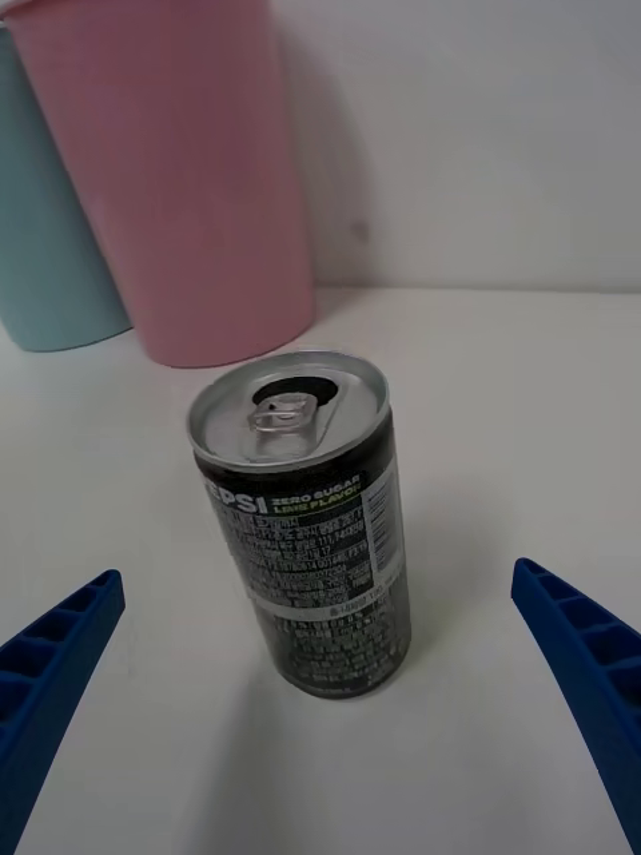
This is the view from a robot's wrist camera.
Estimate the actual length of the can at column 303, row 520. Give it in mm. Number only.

113

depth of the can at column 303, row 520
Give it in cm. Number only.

12.4

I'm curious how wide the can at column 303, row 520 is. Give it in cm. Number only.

4.9

